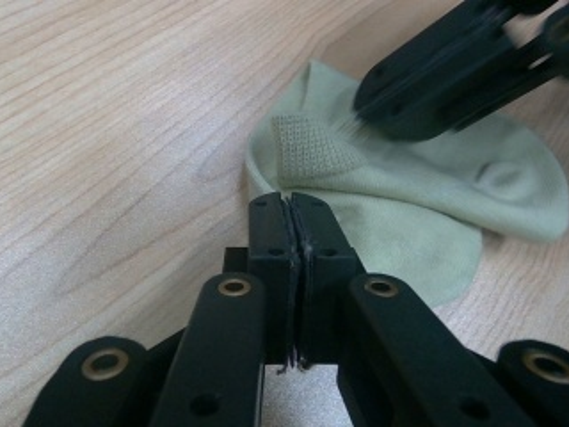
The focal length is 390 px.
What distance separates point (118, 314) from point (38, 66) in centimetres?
8.7

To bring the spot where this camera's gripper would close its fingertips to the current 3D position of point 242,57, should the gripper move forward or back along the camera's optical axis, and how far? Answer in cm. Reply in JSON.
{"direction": "forward", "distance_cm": 3.0}

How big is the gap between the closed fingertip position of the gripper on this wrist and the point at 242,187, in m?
0.020

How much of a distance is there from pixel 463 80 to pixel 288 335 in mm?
75

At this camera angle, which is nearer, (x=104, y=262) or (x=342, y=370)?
(x=342, y=370)

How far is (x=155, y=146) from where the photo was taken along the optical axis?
0.389 ft

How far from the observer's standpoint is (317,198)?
9.8 centimetres

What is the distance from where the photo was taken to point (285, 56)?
149 mm

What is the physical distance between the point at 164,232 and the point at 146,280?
1.5 cm

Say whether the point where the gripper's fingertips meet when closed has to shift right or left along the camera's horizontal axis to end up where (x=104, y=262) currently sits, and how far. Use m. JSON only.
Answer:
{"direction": "left", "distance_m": 0.048}

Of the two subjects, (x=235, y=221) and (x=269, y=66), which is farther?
(x=269, y=66)

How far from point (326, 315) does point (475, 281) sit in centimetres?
7.0

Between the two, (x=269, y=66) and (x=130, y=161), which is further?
(x=269, y=66)

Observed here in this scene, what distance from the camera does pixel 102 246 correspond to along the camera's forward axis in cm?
10.2

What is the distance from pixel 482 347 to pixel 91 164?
128mm

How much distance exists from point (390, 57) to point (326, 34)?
0.062 m

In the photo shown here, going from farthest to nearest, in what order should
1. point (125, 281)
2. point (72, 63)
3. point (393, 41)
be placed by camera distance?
point (393, 41) > point (72, 63) > point (125, 281)

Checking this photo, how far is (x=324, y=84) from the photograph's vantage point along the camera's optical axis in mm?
130

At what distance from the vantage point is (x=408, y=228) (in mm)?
106

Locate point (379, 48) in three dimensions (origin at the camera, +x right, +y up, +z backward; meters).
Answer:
(0.039, 0.069, -0.164)

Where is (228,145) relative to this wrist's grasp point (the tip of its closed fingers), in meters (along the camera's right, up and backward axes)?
(-0.018, 0.030, -0.012)

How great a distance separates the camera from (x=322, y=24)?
163mm

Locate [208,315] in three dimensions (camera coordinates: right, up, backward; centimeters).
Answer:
(-1.3, -1.7, -6.3)

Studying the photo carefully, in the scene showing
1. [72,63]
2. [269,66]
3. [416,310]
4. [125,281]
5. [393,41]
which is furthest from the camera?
[393,41]

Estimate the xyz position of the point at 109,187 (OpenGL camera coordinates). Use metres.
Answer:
(-0.051, 0.008, -0.109)

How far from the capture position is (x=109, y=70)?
12.6 cm

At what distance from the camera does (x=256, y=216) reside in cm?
9.0
